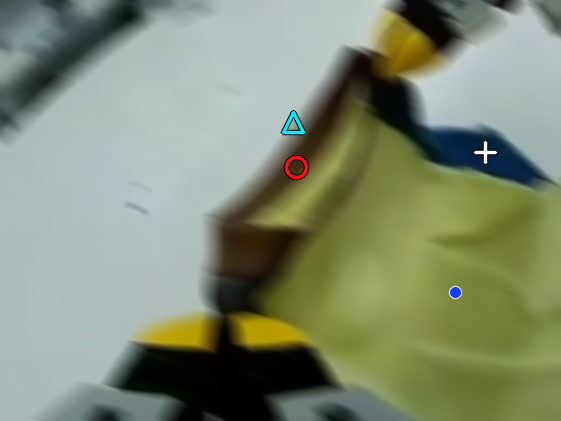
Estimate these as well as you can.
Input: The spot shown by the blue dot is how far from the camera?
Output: About 8.7 inches.
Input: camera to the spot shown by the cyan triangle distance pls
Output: About 14.7 inches.
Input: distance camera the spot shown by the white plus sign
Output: About 11.2 inches.
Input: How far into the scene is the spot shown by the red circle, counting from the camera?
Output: About 5.8 inches.
